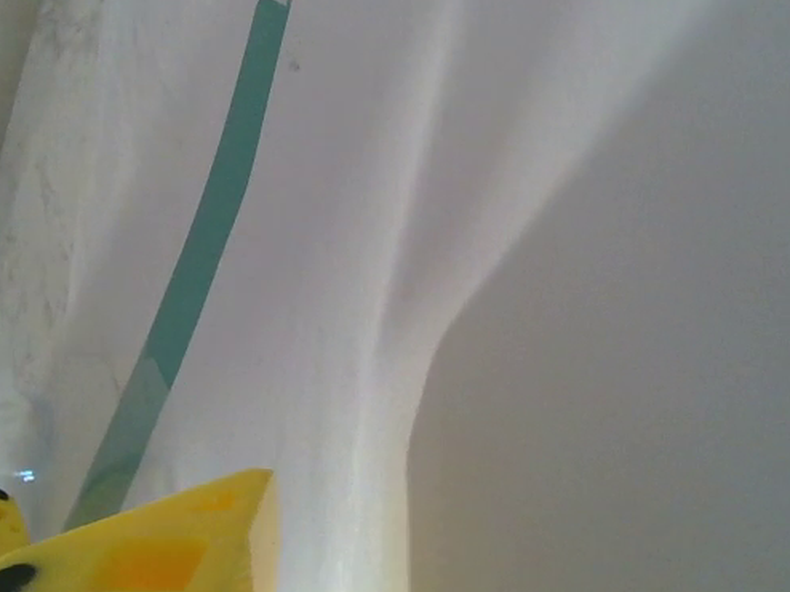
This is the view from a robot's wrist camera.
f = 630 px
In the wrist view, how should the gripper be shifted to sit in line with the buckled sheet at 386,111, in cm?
right: 1.2, up: 3.7
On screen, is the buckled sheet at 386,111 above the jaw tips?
yes
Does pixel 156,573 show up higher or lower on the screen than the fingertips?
lower
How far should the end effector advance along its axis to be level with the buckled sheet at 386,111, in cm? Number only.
10.4
